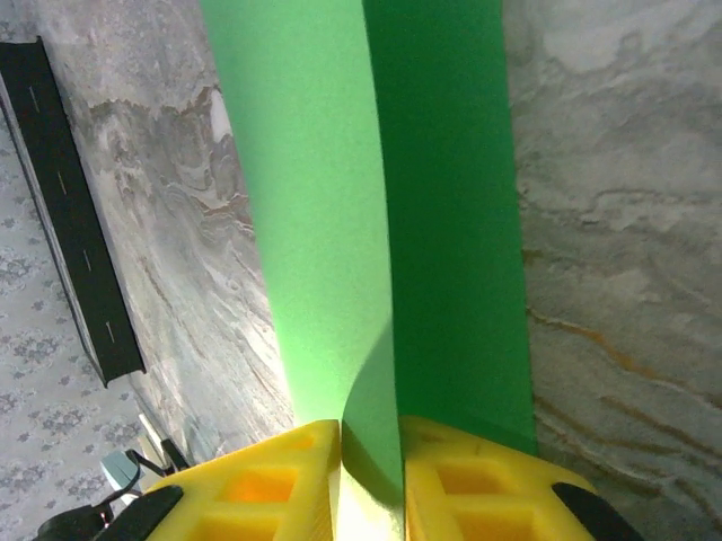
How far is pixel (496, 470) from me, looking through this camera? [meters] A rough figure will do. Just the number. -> 0.07
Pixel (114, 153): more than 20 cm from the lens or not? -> yep
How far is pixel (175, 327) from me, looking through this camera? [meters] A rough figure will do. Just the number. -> 0.31
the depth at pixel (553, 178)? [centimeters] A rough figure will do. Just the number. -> 7
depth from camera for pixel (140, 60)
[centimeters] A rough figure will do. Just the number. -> 21
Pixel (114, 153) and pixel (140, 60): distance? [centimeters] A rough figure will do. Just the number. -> 13
